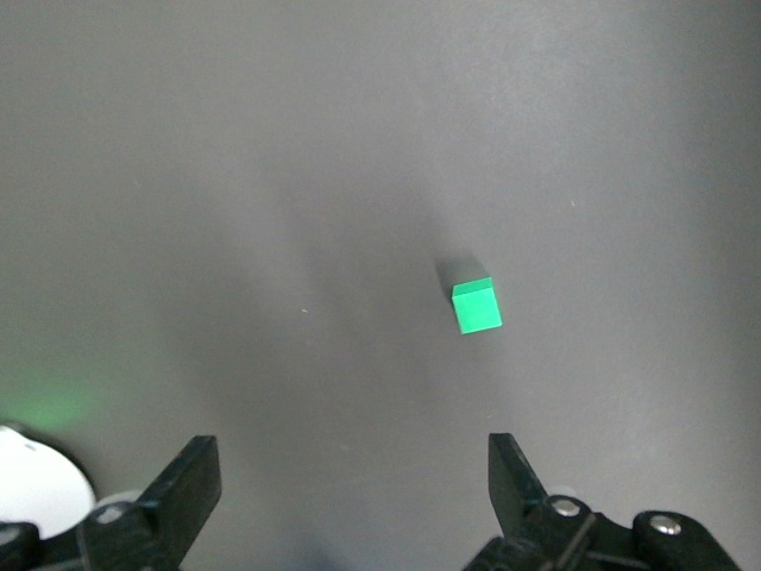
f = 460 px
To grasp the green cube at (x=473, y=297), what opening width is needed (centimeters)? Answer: approximately 4 cm
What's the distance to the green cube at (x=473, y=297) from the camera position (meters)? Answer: approximately 0.39 m
